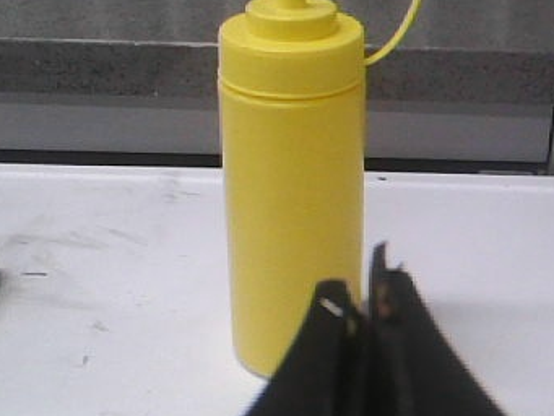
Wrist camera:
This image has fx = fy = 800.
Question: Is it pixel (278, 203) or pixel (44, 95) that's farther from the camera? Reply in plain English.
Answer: Pixel (44, 95), by depth.

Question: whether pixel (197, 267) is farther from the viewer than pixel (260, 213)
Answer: yes

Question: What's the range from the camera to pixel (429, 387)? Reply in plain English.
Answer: I'd estimate 8.3 centimeters.

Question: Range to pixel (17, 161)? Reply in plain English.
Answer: About 60.0 centimeters from the camera.

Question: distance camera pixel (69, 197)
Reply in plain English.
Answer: About 54.5 centimeters.

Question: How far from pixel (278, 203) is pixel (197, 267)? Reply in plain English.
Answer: approx 15.3 centimeters

